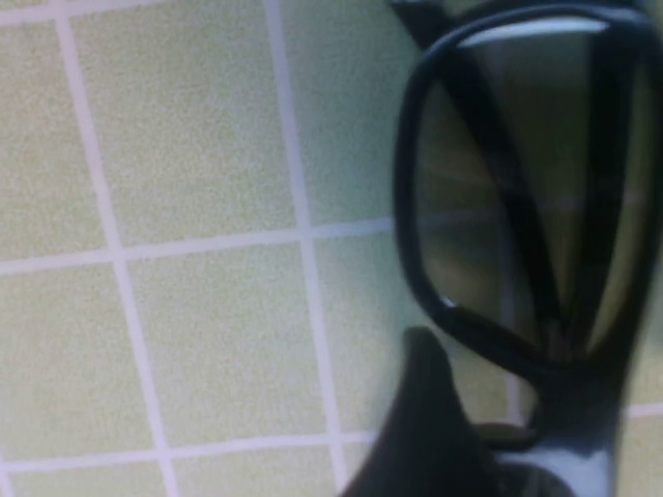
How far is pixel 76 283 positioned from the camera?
0.474 ft

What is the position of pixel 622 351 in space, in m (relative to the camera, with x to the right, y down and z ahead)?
(0.066, 0.020, 0.143)

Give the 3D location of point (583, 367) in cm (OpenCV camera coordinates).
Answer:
(5.7, 2.4, 14.3)

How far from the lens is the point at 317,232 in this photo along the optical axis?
141 millimetres

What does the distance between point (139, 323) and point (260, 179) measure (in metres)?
0.045

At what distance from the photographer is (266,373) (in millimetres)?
150

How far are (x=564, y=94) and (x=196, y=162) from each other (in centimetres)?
7.8

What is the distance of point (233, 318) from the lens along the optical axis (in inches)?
5.77

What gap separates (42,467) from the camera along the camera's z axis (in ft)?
0.517

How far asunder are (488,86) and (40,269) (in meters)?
0.106

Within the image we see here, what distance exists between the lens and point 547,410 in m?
0.146

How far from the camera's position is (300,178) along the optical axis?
137 millimetres

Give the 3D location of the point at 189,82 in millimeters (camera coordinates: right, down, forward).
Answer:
(-29, -38, 132)

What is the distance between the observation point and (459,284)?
0.462 ft

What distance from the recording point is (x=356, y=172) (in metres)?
0.137

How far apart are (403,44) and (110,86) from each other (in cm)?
6.1

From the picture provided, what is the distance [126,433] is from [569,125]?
124 millimetres

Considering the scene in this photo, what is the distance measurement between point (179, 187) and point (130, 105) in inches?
0.78
